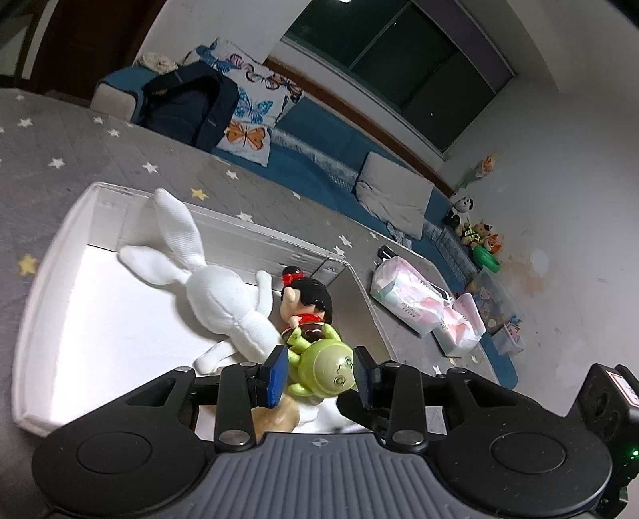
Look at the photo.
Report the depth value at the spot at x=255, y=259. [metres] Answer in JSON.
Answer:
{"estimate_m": 0.29}
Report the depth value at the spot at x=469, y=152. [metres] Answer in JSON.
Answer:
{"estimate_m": 2.50}
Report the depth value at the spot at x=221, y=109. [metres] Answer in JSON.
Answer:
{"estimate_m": 0.98}
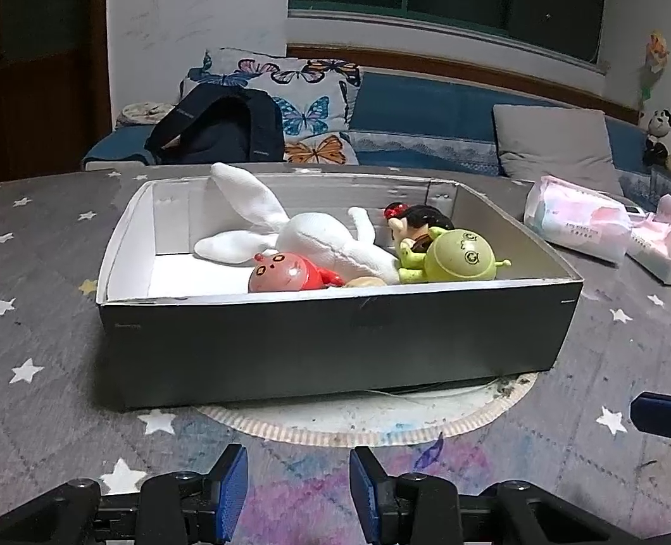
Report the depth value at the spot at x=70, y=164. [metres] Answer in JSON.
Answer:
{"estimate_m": 2.13}
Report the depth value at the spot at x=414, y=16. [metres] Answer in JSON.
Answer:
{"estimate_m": 2.43}
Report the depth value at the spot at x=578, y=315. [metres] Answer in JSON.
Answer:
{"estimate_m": 0.37}
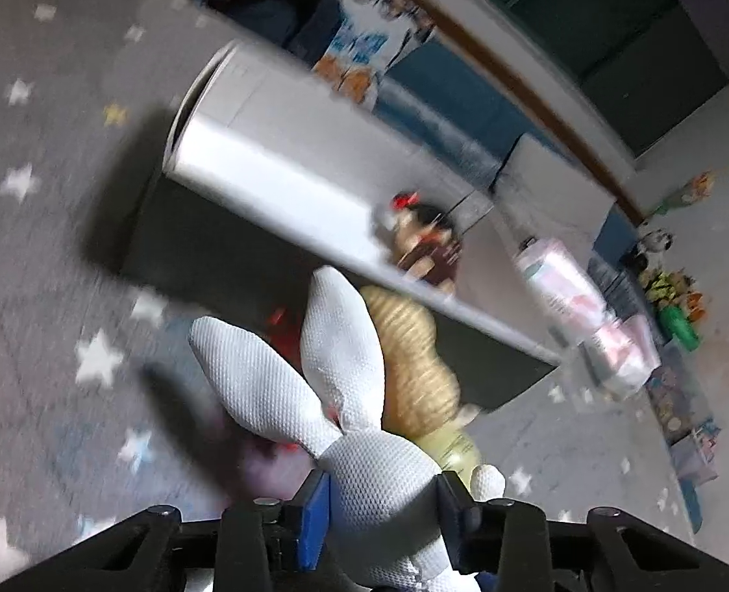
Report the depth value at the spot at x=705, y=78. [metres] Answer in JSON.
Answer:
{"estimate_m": 2.37}
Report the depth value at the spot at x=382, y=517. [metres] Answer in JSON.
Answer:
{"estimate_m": 0.13}
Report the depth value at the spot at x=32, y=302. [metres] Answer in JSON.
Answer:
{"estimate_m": 0.18}
